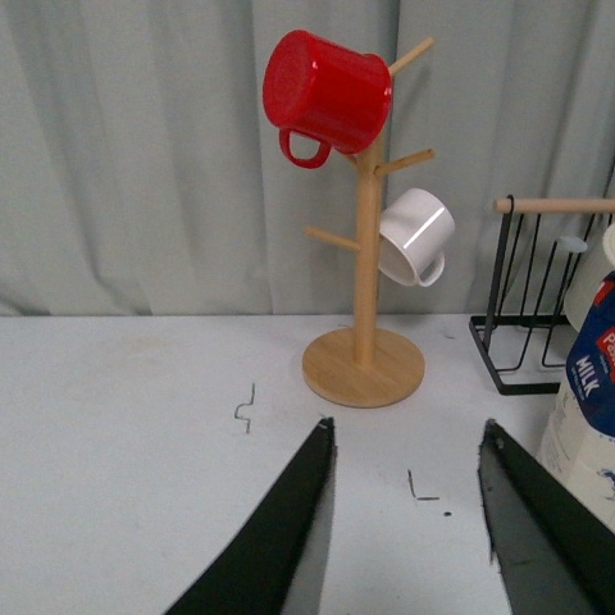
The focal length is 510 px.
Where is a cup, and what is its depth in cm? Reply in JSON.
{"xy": [417, 224], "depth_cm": 47.1}
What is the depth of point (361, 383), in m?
0.50
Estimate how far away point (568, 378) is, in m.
0.36
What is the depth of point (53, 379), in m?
0.52
